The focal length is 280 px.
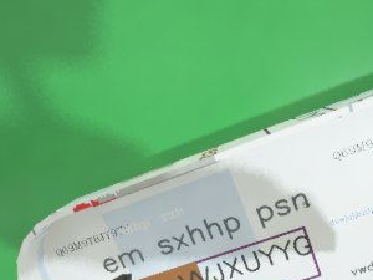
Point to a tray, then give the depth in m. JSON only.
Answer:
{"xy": [336, 228], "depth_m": 0.127}

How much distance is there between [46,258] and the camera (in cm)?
15.4

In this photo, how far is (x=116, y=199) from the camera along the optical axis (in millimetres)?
143

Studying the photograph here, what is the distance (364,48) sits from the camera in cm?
11.6

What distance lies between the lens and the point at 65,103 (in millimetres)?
142

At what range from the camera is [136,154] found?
0.140 meters

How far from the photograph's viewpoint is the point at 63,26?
136 mm

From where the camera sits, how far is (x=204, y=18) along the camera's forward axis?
125 millimetres

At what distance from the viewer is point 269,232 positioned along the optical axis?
13.3cm
